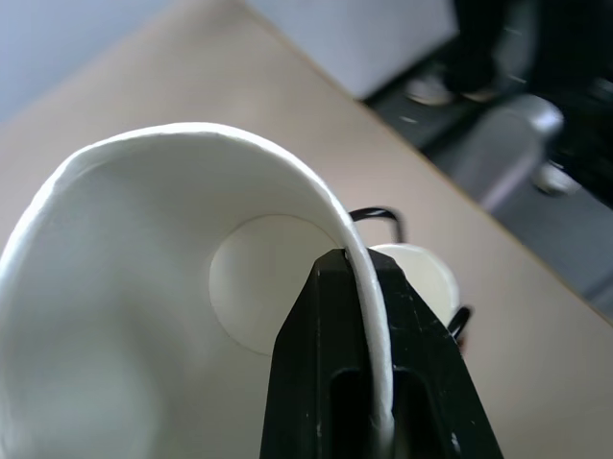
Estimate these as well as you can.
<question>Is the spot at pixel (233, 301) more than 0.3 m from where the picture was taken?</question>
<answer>no</answer>
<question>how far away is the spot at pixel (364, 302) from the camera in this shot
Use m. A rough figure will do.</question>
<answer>0.06 m</answer>
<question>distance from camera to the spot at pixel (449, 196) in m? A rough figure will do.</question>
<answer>0.32 m</answer>
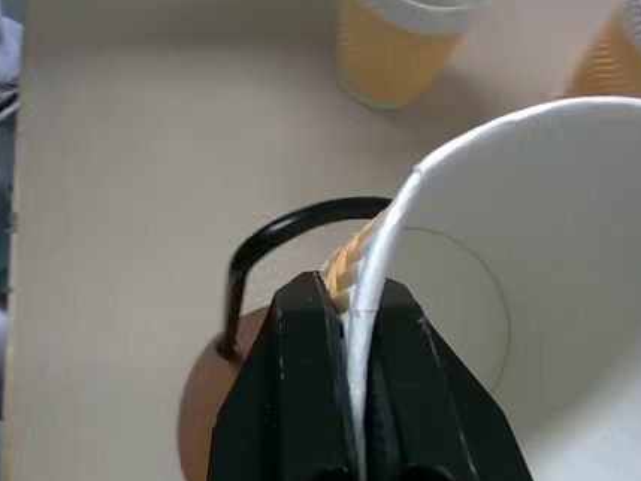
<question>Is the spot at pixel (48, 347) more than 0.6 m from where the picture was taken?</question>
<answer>no</answer>
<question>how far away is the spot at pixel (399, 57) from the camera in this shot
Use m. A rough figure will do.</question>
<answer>0.29 m</answer>
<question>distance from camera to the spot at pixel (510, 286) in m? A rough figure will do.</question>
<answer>0.14 m</answer>
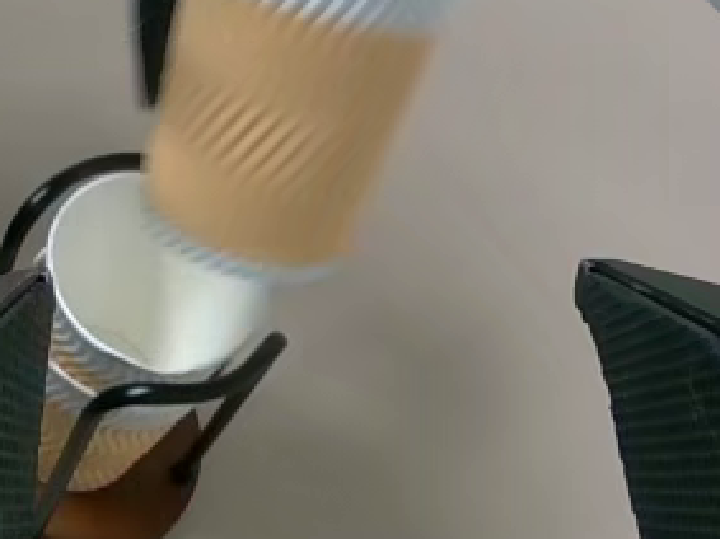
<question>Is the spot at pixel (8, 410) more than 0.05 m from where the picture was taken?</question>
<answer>yes</answer>
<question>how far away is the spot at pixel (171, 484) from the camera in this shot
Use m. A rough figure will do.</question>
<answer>0.36 m</answer>
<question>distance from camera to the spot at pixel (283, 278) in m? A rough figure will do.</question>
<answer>0.26 m</answer>
